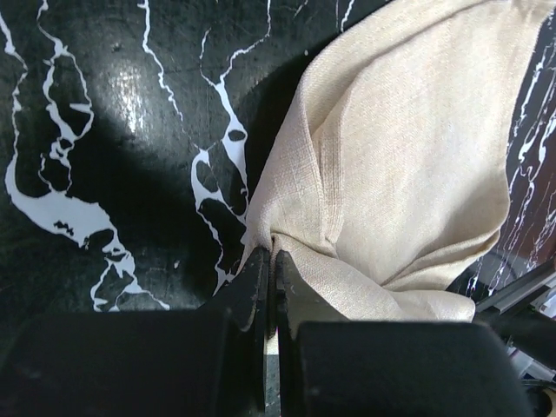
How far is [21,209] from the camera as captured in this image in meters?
0.10

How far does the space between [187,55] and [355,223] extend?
126mm

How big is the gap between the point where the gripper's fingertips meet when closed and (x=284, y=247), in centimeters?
0.6

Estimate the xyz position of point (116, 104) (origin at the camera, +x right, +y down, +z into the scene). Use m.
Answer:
(-0.050, -0.033, 0.104)

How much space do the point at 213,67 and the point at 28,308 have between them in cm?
10.2

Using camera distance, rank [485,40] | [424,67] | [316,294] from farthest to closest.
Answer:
1. [485,40]
2. [424,67]
3. [316,294]

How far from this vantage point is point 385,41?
156 millimetres

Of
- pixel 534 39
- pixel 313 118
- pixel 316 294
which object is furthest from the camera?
pixel 534 39

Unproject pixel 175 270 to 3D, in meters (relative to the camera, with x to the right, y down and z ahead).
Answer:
(-0.043, 0.024, 0.138)

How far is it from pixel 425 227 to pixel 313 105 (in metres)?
0.14

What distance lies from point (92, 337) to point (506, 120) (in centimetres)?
29.8

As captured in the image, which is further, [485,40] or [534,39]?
[534,39]

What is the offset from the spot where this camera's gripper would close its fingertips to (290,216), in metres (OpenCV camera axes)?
(0.007, -0.017, 0.002)

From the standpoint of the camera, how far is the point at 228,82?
0.399 ft

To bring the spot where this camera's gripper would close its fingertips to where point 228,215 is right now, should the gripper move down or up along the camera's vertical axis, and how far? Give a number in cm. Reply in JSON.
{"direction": "up", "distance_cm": 1.8}

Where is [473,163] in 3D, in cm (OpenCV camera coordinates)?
(14.2, -3.5, 24.7)

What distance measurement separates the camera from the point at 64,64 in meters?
0.09

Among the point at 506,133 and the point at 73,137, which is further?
the point at 506,133

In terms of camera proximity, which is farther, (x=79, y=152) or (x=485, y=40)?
(x=485, y=40)

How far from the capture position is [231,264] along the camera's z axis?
15.4 centimetres

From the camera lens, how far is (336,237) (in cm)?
18.6

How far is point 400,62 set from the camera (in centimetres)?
16.6

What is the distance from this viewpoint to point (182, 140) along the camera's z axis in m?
0.12

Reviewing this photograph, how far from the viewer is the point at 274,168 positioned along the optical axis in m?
0.14

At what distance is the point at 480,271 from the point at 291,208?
292 millimetres

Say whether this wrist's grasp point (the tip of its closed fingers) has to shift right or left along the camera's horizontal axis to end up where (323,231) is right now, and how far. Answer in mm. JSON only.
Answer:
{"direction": "right", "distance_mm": 24}

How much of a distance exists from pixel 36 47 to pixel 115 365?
95 millimetres
